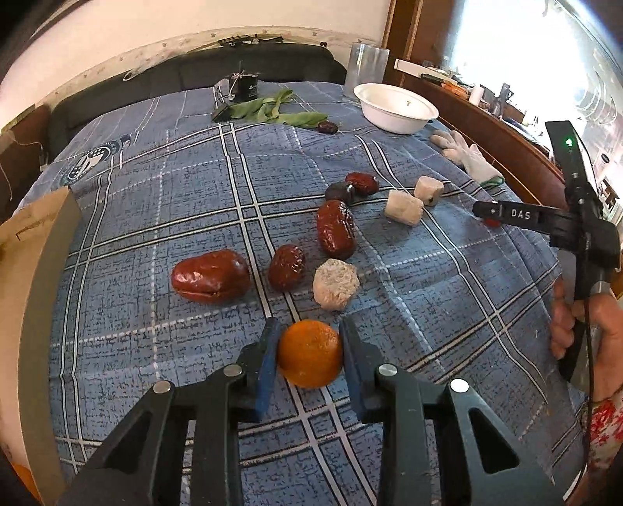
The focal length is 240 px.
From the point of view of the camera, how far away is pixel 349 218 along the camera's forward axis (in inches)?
6.40

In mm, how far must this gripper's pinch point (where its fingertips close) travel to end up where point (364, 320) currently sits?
34

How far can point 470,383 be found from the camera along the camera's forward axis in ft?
0.371

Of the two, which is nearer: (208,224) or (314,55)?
(208,224)

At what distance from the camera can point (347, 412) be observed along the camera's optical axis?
0.337 ft

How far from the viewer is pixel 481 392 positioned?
109 millimetres

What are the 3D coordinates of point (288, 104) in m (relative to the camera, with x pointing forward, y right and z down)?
(0.371, -0.040, -0.289)

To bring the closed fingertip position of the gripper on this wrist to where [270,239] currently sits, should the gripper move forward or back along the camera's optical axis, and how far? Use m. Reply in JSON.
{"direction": "forward", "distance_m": 0.039}

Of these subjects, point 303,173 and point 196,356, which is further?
point 303,173

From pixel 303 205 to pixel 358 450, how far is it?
0.582 feet

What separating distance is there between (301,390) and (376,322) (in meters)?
0.060

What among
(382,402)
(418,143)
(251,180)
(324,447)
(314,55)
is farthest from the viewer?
(314,55)

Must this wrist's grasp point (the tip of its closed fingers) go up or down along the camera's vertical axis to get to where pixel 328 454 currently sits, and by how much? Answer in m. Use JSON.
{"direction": "down", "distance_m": 0.059}

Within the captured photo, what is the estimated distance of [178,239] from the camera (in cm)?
15.9

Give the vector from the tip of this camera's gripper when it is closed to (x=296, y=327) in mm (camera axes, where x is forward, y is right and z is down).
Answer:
(-21, -6, -4)

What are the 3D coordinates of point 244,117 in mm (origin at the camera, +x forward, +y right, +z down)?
(311, -102, -223)

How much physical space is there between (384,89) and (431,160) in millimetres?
202

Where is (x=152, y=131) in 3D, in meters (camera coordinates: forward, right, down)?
(0.276, -0.250, -0.206)

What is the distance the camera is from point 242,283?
4.92 inches

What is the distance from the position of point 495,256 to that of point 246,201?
244mm

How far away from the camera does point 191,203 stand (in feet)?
0.599

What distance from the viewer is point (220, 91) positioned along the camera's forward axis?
42.2 cm

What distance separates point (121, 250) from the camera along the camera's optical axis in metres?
0.145

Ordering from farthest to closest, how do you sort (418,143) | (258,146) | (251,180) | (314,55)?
(314,55)
(418,143)
(258,146)
(251,180)

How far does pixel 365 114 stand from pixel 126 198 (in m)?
0.371

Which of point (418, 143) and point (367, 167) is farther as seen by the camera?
point (418, 143)

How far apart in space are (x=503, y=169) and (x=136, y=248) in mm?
816
